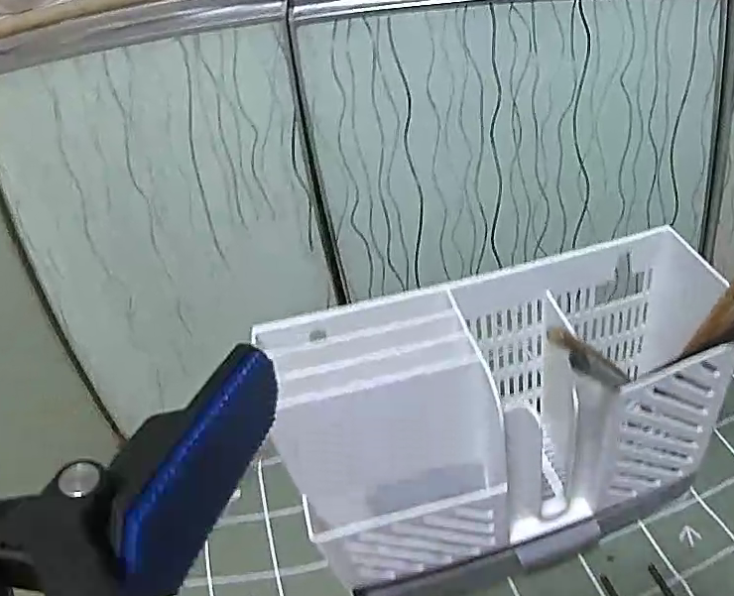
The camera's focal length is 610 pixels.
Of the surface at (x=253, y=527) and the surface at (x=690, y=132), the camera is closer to the surface at (x=253, y=527).
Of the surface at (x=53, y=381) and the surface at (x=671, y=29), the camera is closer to the surface at (x=671, y=29).
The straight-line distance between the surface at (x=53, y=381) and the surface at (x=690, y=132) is 0.921 m.
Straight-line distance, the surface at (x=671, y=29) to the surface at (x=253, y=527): 0.590 m.
